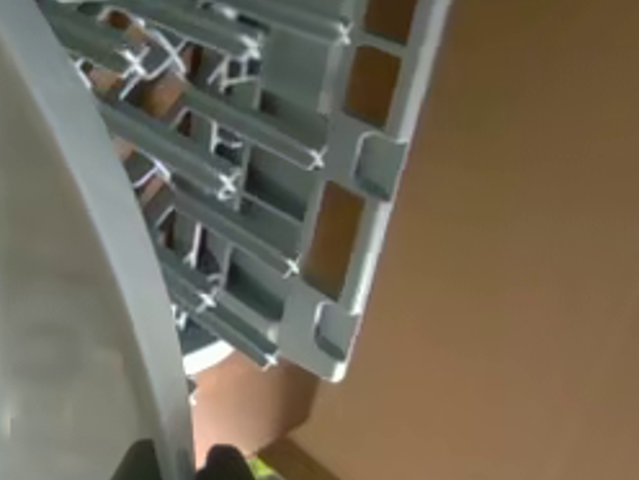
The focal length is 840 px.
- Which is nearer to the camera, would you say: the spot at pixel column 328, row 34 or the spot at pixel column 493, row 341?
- The spot at pixel column 328, row 34.
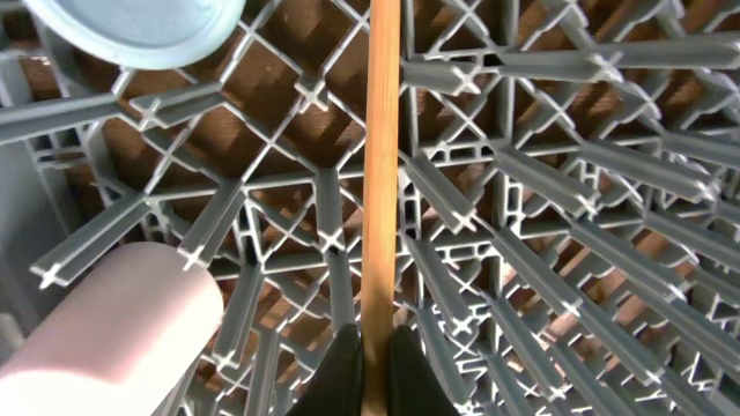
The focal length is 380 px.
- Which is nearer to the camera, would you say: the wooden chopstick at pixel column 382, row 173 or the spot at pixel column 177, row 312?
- The wooden chopstick at pixel column 382, row 173.
